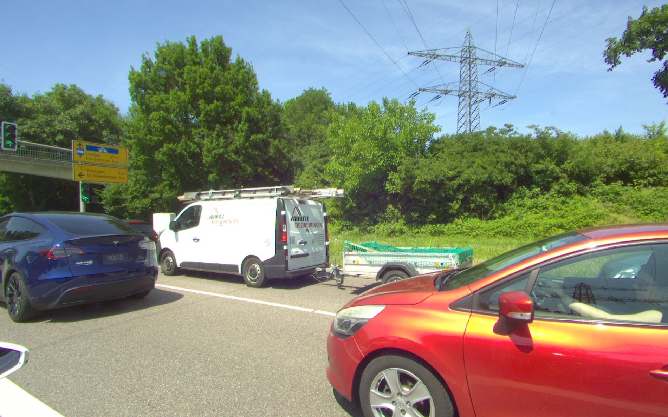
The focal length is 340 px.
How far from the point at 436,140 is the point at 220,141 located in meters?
13.6

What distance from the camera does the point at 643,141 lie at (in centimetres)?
1936

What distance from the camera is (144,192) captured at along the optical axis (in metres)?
30.5

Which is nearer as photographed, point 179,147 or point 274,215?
point 274,215

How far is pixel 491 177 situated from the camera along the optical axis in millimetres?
16816

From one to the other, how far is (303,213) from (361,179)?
12.0 metres

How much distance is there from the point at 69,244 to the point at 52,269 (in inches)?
14.9

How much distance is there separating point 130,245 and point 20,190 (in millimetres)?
38188

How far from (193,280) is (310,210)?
331 centimetres

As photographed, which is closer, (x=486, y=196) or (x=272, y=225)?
(x=272, y=225)

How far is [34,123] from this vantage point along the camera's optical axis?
30.5 meters

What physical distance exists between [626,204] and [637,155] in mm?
3311

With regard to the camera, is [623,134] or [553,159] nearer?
[553,159]

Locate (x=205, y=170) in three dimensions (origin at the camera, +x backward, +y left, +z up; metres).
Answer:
(-25.02, 9.33, 2.67)

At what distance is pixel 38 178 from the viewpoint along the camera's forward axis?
34.0 m

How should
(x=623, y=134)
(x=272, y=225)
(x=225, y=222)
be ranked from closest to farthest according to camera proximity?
1. (x=272, y=225)
2. (x=225, y=222)
3. (x=623, y=134)

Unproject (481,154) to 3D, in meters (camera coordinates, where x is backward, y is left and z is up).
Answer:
(-18.07, -7.74, 2.72)

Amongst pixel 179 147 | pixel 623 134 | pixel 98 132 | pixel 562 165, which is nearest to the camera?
pixel 562 165

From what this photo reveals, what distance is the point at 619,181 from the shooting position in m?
17.2

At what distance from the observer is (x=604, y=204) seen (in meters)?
16.2

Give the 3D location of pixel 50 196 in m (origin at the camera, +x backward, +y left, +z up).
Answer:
(-39.97, 32.86, 1.35)

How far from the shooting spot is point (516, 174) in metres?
18.2

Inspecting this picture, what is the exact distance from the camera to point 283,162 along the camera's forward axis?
2626cm
